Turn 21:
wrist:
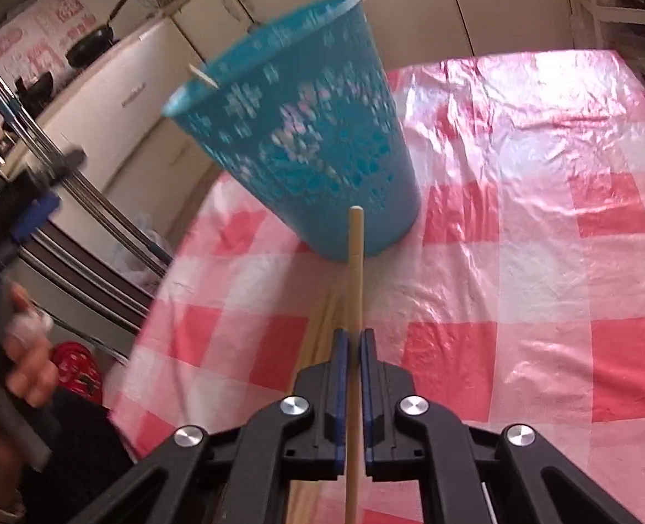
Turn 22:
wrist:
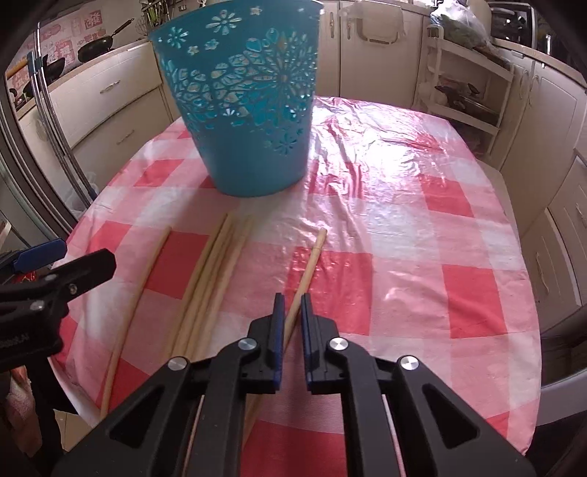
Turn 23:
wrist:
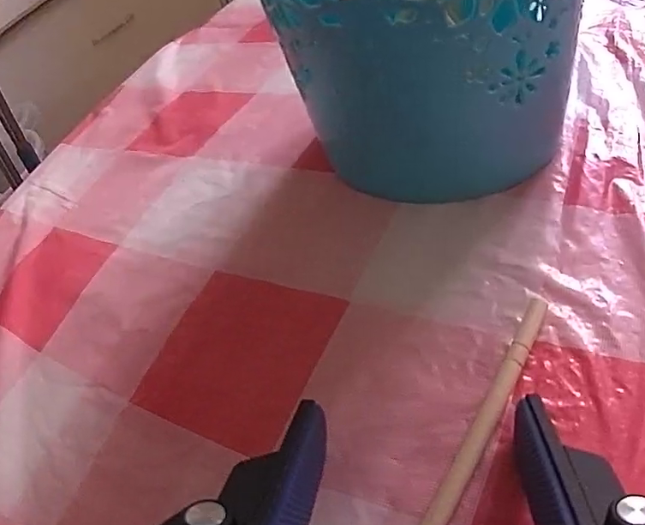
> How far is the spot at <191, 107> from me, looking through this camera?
11.0 inches
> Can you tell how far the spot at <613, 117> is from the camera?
7.4 inches
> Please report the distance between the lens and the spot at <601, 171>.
6.7 inches
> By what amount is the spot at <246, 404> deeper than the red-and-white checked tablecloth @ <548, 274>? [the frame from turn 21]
2.1 inches
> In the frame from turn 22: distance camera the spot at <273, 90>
4.7 inches
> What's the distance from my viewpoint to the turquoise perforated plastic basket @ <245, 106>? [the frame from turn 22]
4.8 inches
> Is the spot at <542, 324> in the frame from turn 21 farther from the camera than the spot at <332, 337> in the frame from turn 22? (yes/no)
Yes
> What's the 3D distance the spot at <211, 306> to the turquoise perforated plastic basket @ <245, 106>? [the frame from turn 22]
5.1 inches
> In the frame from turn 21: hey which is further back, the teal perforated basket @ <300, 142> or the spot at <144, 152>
The spot at <144, 152>
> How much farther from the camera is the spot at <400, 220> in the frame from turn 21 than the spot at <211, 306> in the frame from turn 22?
3.8 inches
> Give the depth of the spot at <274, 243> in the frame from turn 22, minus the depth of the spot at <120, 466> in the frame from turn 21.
-3.1 inches
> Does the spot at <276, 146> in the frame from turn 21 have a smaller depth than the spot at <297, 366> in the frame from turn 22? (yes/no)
No
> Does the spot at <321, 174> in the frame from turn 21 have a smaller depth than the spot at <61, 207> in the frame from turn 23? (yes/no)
Yes
